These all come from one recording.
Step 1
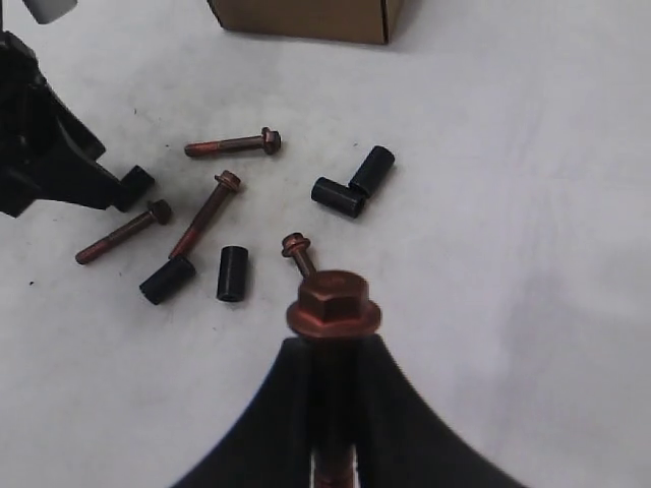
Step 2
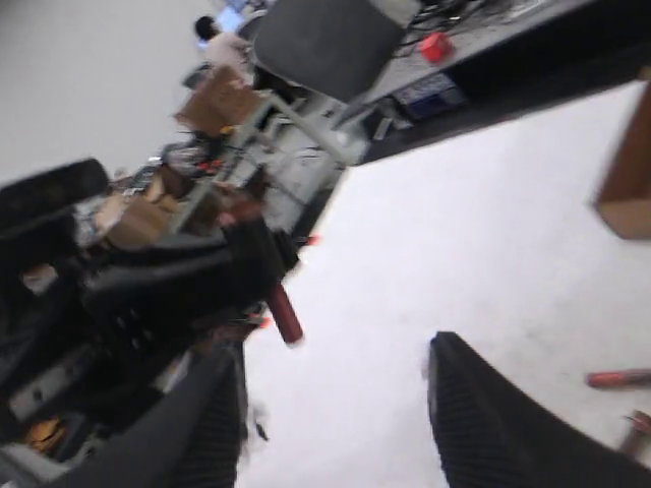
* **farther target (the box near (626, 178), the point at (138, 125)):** the point at (138, 125)
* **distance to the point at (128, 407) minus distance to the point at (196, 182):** -206.3 cm
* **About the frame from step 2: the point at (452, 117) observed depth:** 79.5 cm
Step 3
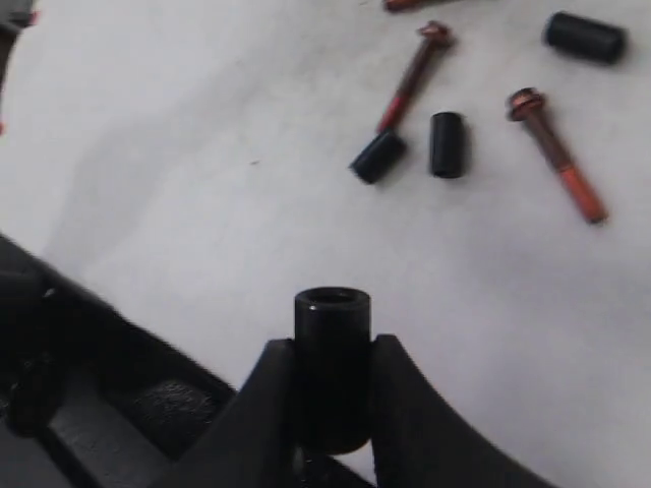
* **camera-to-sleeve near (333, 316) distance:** 10.3 cm
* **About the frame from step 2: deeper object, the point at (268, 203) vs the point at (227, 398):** the point at (268, 203)
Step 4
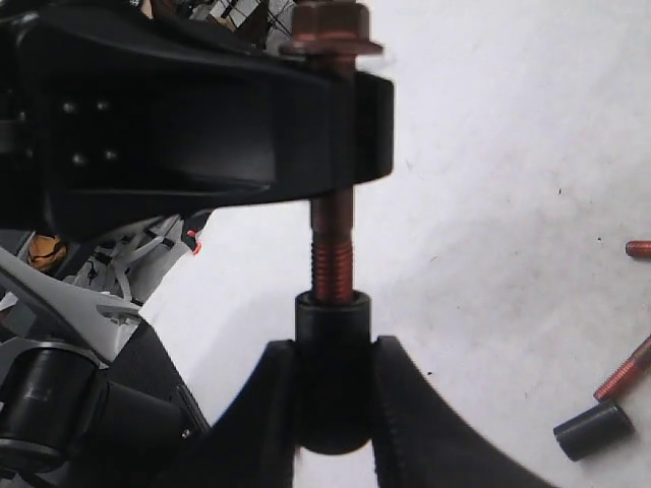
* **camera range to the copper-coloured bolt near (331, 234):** 10.3 cm
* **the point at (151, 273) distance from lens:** 258.5 cm
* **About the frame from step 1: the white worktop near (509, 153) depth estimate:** 33.4 cm
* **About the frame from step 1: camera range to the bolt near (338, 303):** 9.6 cm
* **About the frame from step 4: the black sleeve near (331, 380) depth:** 10.3 cm
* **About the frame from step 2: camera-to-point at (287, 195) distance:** 261.4 cm
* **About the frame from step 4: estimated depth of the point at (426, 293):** 38.0 cm
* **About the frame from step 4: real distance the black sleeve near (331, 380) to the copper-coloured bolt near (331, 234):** 3.0 cm
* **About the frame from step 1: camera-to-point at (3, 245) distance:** 37.2 cm
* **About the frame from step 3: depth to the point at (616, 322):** 22.0 cm
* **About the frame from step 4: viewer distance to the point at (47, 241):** 262.4 cm
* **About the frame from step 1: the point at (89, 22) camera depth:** 45.2 cm
